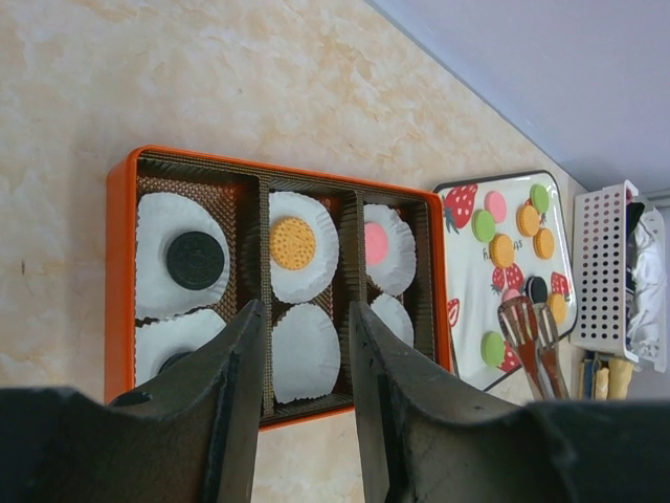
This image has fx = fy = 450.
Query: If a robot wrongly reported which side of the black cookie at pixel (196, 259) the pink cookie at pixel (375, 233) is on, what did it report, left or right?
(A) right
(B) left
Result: B
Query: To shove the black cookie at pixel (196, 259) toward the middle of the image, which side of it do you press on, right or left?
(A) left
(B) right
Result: A
